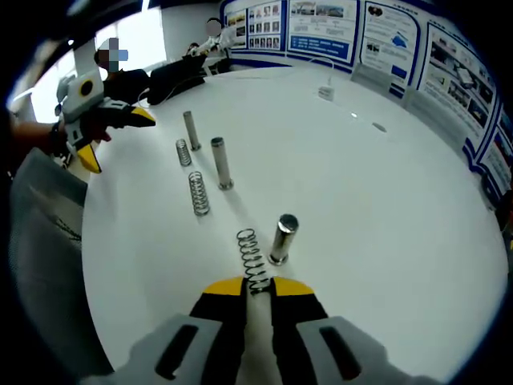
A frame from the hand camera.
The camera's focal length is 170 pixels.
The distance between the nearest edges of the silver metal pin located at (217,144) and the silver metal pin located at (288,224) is 8.3 cm.
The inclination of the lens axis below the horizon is 50°.
